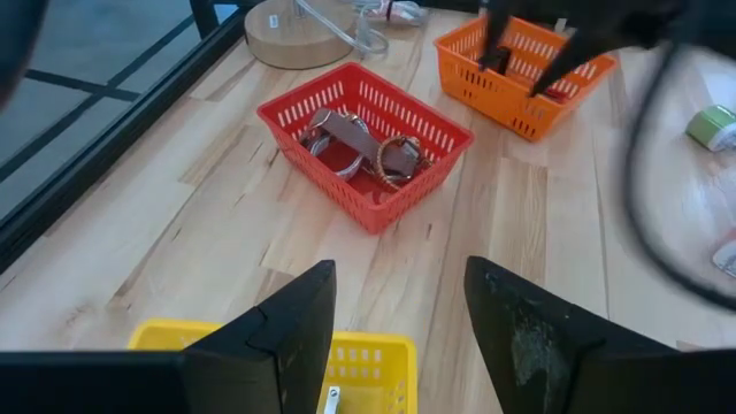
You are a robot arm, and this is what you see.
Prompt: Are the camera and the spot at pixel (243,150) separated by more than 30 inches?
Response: No

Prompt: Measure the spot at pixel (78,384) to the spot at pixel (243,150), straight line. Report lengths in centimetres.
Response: 36.0 centimetres

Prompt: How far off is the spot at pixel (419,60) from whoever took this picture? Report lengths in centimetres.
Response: 47.0 centimetres

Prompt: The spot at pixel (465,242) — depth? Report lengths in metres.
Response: 0.304 metres

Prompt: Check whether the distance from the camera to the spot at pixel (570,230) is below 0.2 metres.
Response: No

